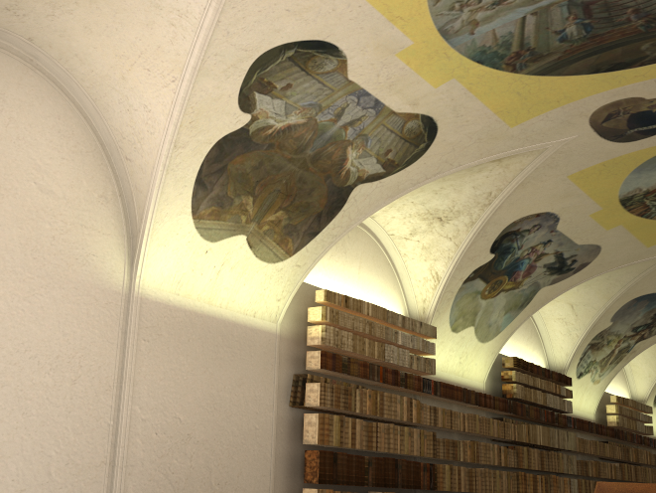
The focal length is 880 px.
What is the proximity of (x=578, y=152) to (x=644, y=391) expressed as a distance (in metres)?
17.6

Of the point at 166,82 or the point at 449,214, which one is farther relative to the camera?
the point at 449,214

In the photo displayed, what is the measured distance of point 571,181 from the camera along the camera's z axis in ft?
52.5

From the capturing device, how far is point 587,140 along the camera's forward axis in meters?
14.6

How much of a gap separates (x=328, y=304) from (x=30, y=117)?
5.90 m

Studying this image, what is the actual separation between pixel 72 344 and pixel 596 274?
45.3 feet

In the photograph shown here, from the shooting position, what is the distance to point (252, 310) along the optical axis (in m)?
13.2

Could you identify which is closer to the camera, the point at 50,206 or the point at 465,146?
the point at 50,206

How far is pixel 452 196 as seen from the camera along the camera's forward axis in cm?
1585

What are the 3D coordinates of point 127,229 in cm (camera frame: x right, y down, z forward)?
(-261, -22, 1133)

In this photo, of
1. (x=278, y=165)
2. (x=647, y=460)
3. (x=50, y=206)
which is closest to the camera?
(x=50, y=206)

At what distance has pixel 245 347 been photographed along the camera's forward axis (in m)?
13.0

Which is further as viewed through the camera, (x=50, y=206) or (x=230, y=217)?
(x=230, y=217)

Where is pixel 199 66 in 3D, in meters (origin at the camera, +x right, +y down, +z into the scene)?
(-1.49, -2.10, 10.13)

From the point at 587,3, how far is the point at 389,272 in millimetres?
7554

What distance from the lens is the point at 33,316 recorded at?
989 centimetres

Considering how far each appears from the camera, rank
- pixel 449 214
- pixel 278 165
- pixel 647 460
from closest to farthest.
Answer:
pixel 278 165 → pixel 449 214 → pixel 647 460

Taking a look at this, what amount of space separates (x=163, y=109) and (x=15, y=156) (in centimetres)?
183

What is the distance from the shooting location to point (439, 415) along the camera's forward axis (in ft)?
55.1

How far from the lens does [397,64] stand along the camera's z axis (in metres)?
11.5

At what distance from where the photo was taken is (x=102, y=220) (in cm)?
1097

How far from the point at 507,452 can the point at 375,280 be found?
17.7 feet

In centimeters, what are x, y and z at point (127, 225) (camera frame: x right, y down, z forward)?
(-262, -28, 1134)
